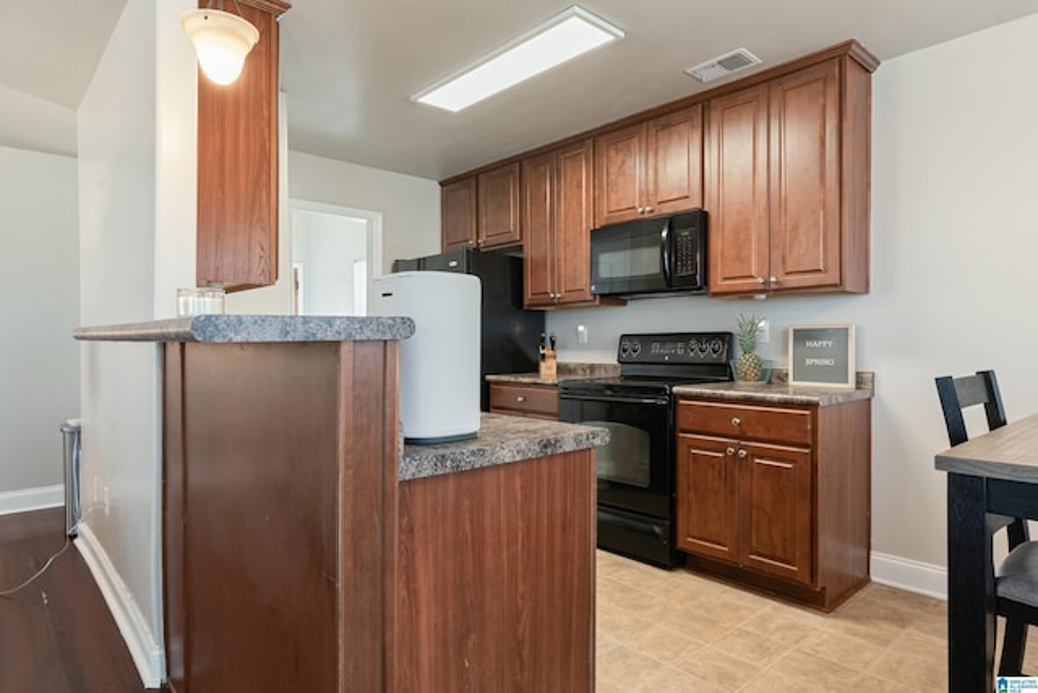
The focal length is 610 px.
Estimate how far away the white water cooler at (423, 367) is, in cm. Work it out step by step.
Edge pixels: (427, 270), (427, 443)
Actual span ≈ 31.7 cm
Span in the image = 443 − 270 = 173 px
Depth = focal length × actual span ÷ span in the image = 610 × 31.7 ÷ 173 = 111.8 cm
